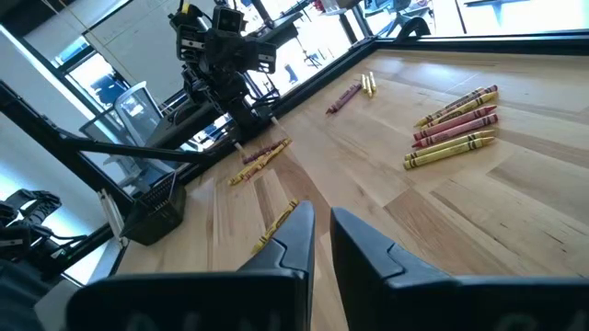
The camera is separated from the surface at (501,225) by 23 cm.
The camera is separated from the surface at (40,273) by 73 cm.
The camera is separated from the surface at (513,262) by 20 cm.
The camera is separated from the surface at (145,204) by 67 cm.
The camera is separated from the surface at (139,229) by 56 cm.
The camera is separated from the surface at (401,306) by 5 cm.
